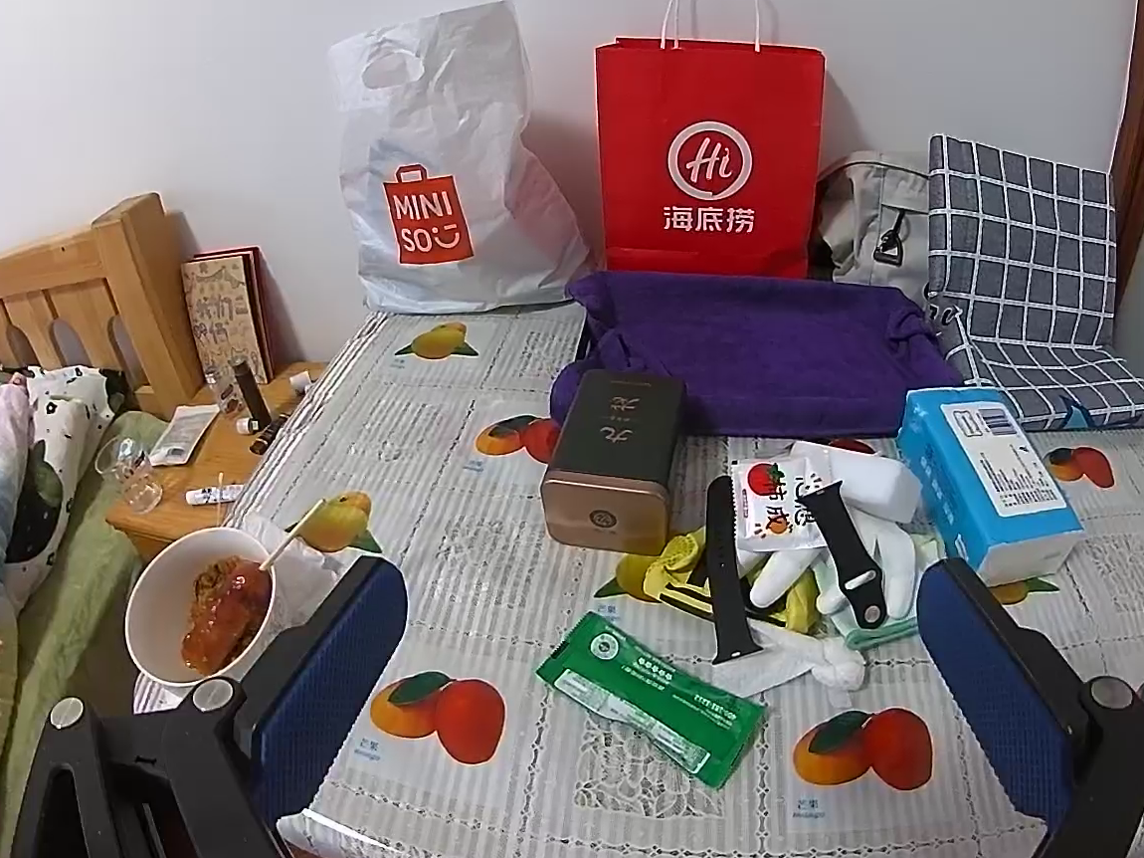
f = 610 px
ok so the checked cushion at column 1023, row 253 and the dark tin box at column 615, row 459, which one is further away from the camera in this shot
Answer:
The checked cushion.
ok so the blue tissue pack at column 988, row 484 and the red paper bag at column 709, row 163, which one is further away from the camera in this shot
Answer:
The red paper bag.
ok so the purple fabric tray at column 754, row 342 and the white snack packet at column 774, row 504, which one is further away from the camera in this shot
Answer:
The purple fabric tray.
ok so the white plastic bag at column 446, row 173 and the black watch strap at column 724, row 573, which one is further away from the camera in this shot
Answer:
The white plastic bag.
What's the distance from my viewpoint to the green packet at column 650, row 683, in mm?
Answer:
Roughly 323 millimetres.
